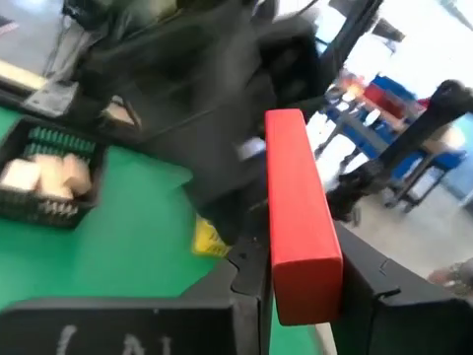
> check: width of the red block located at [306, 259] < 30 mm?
yes
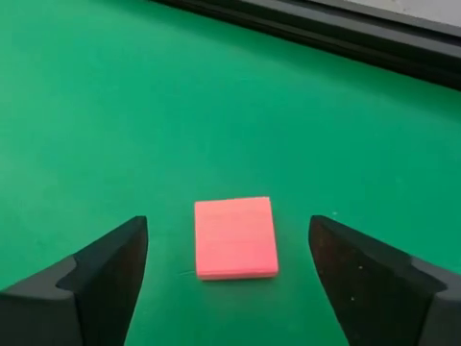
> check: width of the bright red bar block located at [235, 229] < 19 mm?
no
